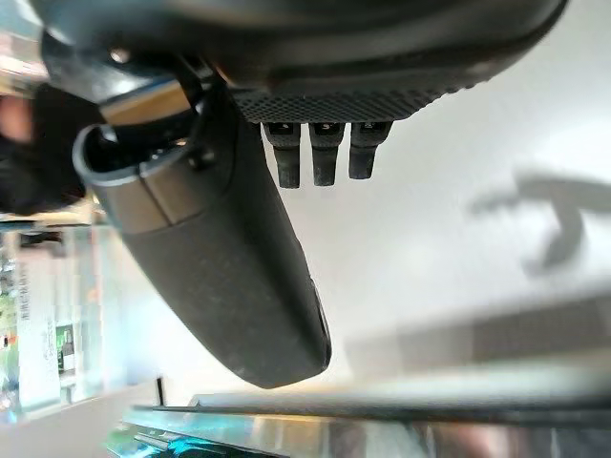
Could you estimate how far the spot at column 449, row 231 is from the camera?
22.0 cm
camera to the spot at column 516, row 316 distance pls
19.3 cm
Tell me the distance from the viewpoint to the spot at column 243, row 373.
9.3 cm
How far is the spot at column 254, row 169 from me, looking through this camera?
6.1 cm
does the spot at column 565, row 439 sit closer to the lens than the spot at column 421, row 421 does
Yes or no?
yes
